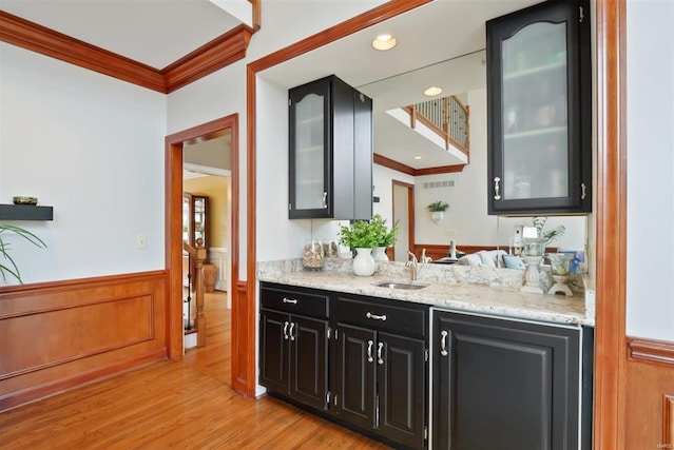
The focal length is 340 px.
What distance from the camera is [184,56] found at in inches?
116

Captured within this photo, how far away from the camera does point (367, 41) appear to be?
6.84 ft

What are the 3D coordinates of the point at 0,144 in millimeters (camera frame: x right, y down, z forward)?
(-2402, -572, 2402)

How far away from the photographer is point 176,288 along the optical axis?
3.38 meters

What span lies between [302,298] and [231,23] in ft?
6.83

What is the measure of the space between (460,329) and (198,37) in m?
2.81

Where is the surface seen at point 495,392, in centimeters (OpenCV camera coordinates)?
(74, 78, 157)

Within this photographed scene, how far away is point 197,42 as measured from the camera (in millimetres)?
2742

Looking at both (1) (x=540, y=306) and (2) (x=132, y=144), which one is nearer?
(1) (x=540, y=306)

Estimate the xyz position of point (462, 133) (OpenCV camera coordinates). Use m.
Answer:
(0.93, -0.68, 2.51)

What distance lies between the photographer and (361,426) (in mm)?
2030

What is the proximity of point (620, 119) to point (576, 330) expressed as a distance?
848mm

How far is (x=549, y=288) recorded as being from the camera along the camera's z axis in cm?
192

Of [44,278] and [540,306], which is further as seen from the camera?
[44,278]

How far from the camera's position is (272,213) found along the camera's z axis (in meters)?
2.69

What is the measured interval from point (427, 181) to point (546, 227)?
92 centimetres

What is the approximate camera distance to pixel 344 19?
6.70ft

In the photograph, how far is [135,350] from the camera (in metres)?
3.11

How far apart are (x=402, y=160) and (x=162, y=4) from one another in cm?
202

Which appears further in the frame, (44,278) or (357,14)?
(44,278)

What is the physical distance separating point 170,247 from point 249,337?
1.37 metres

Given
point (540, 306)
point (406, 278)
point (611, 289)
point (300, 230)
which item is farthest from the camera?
point (300, 230)

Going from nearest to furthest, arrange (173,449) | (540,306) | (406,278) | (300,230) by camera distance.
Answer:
(540,306) → (173,449) → (406,278) → (300,230)
